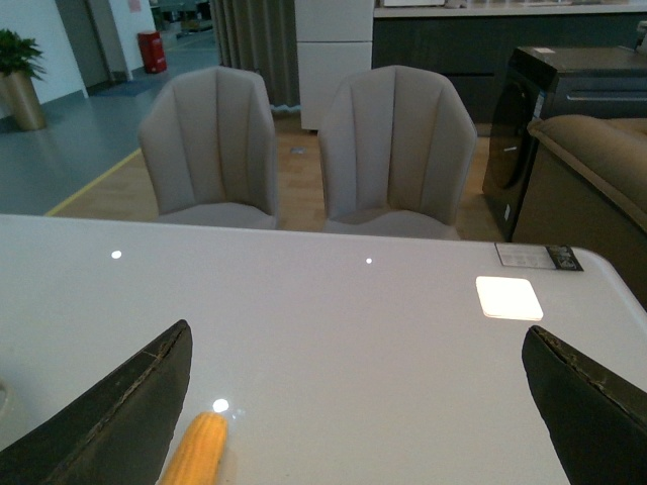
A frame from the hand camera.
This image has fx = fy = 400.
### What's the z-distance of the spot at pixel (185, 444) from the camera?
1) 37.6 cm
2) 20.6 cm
1

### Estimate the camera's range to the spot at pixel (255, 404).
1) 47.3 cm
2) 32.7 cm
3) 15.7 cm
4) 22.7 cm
1

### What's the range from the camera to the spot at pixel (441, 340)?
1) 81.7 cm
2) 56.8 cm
2

